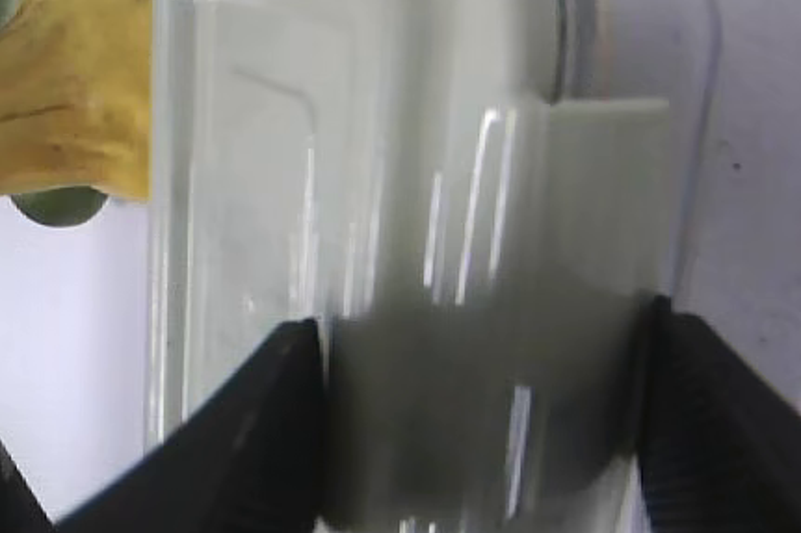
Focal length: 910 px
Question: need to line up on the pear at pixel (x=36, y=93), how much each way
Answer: Left: 3.6 in and up: 0.5 in

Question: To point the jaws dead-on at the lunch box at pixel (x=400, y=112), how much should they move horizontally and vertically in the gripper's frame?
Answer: Left: 0.4 in and up: 1.5 in

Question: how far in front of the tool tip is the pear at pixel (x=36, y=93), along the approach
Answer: 3.3 in

